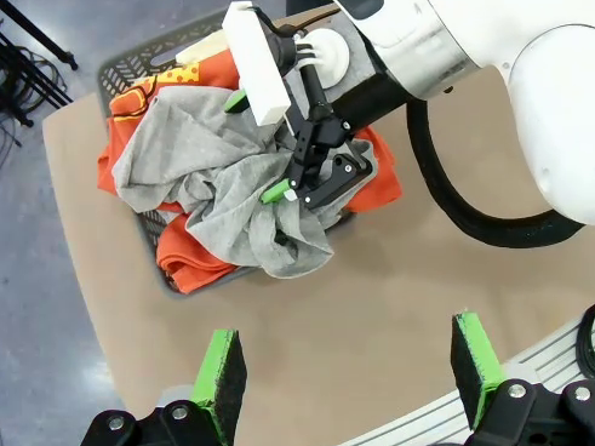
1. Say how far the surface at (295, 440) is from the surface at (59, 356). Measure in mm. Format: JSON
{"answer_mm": 1216}
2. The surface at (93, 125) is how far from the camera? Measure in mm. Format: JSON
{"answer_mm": 596}
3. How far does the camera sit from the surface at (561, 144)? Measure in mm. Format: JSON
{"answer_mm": 201}
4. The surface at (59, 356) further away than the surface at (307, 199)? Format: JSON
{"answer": true}
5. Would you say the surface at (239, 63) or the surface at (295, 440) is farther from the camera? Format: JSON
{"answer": "surface at (295, 440)"}
